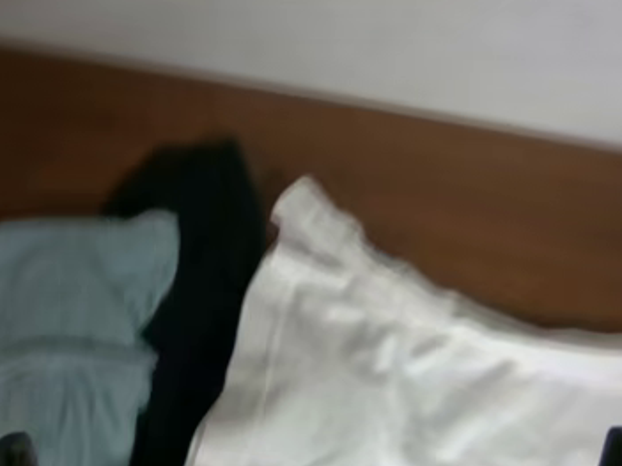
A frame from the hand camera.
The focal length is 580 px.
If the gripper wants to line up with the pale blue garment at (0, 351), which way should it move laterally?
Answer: left
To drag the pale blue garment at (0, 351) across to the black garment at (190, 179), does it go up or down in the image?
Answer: up
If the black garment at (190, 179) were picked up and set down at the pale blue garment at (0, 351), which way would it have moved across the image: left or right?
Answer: left
